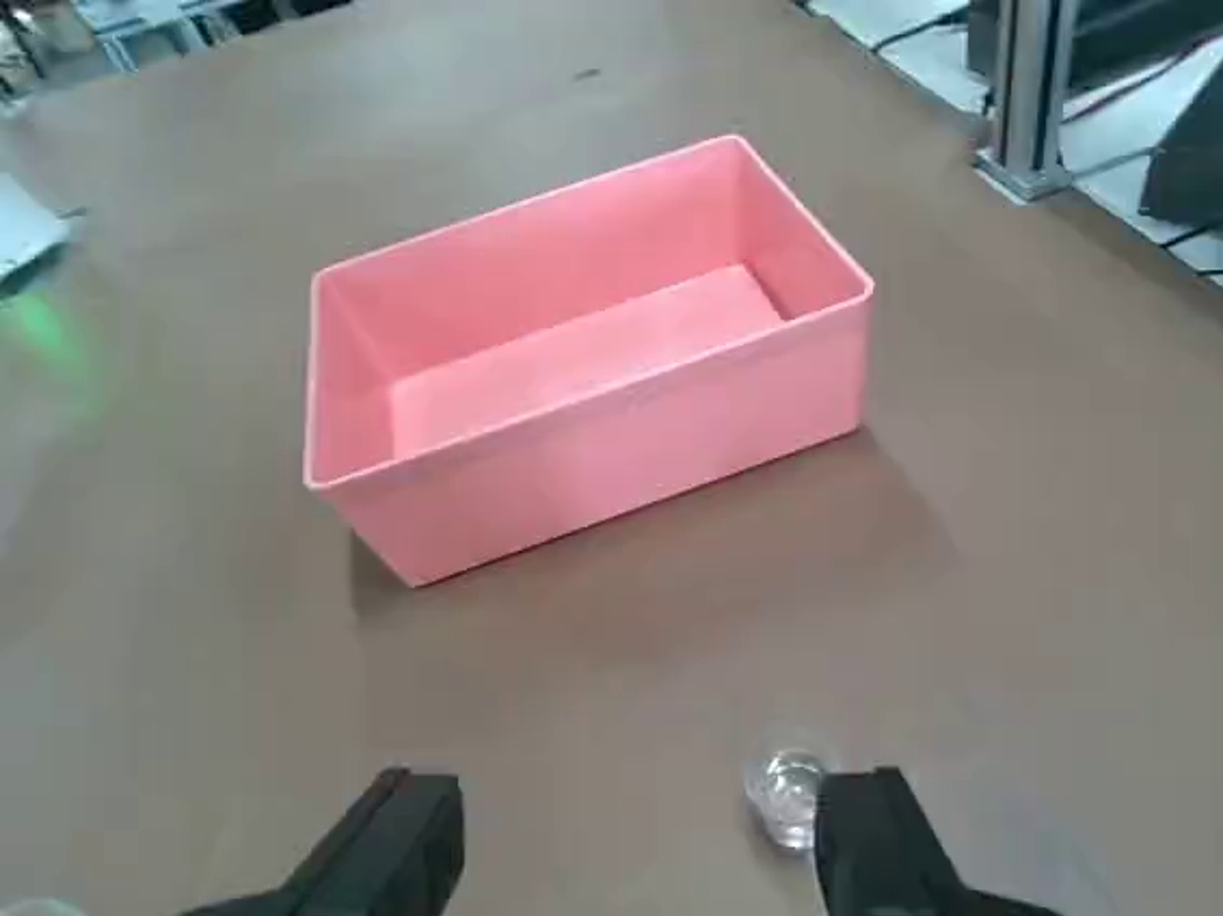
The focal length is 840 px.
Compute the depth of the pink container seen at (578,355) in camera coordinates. 63.3 centimeters
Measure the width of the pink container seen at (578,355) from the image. 31.9 centimeters
